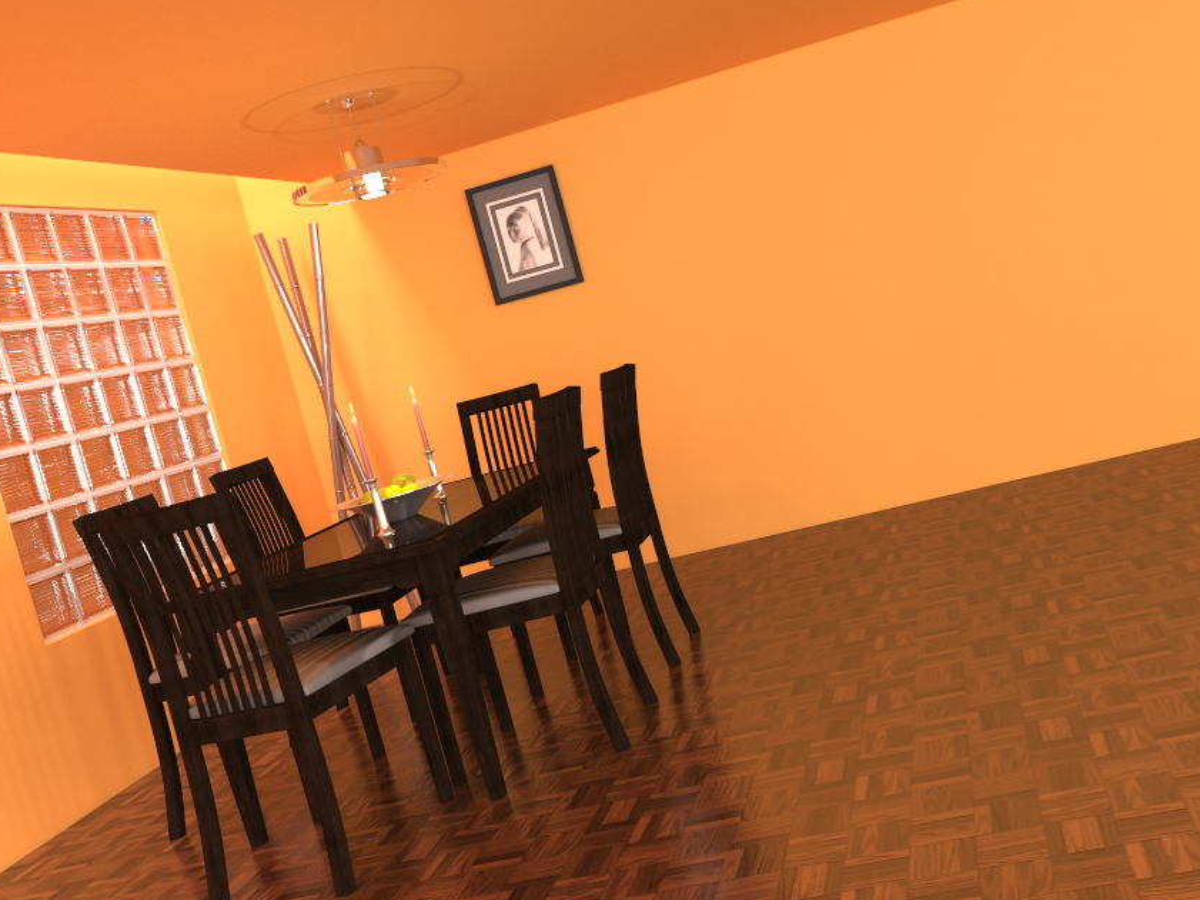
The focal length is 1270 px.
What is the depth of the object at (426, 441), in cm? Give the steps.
Endpoints: (409, 387), (445, 508)
Real span ≈ 34.9 cm
Span in the image = √((445 − 409)² + (508 − 387)²) = 126 px
Depth = focal length × real span / span in the image = 1270 × 34.9 / 126 = 351.8 cm
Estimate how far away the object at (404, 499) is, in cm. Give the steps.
Endpoints: (337, 508), (457, 477)
Real span ≈ 31.9 cm
Span in the image = √((457 − 337)² + (508 − 477)²) = 124 px
Depth = focal length × real span / span in the image = 1270 × 31.9 / 124 = 326.7 cm
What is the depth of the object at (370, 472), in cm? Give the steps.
Endpoints: (351, 404), (388, 534)
Real span ≈ 31.7 cm
Span in the image = √((388 − 351)² + (534 − 404)²) = 135 px
Depth = focal length × real span / span in the image = 1270 × 31.7 / 135 = 298.2 cm
